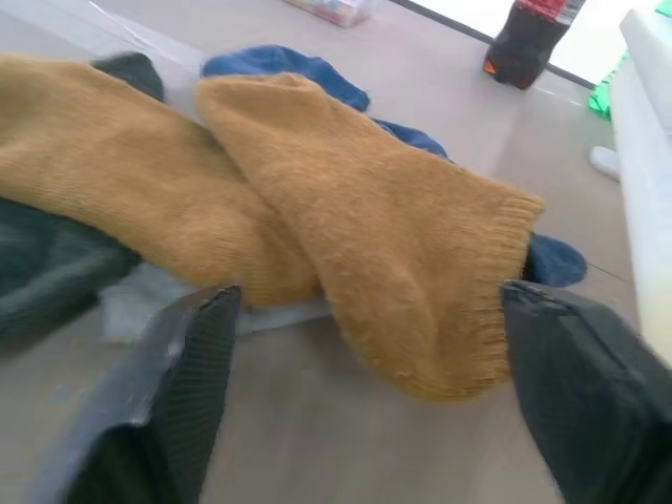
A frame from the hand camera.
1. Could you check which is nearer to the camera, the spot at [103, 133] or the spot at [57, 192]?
the spot at [57, 192]
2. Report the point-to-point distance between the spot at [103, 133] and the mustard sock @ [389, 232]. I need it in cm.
around 10.9 cm
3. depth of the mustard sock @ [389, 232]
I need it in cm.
around 12.6 cm
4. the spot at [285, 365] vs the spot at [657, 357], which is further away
the spot at [285, 365]
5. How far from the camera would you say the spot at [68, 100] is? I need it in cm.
around 15.8 cm
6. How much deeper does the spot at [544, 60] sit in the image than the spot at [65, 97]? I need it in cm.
around 23.2 cm
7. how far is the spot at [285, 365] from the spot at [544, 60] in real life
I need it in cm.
around 40.4 cm
